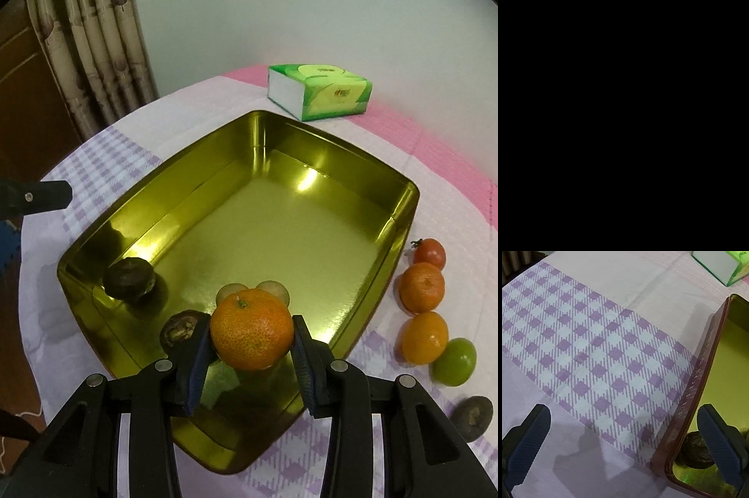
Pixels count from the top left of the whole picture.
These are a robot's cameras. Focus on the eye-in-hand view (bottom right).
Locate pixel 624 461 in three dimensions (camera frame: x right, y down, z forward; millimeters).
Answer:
(-1, 81, 171)

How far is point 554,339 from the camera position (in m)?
0.21

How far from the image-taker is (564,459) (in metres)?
0.16

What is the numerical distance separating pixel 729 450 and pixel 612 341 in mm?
168

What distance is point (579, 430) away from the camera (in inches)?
6.92

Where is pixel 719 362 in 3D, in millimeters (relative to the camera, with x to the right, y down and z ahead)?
(117, -12, 223)

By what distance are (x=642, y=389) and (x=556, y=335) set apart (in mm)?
112

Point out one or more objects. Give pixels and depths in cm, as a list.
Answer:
- tabletop (593, 273): 25.2 cm

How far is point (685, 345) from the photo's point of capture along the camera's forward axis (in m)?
0.23

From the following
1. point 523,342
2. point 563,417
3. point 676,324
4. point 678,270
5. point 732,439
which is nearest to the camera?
point 732,439

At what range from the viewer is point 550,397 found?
0.18 m

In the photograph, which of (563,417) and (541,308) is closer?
(563,417)

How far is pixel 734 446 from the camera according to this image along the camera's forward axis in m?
0.07

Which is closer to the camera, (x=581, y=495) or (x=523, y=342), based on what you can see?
(x=581, y=495)

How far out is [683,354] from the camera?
0.722 ft

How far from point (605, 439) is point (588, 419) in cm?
2.5

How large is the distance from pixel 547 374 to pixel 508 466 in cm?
13.8

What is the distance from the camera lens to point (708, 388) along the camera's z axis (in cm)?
20.8
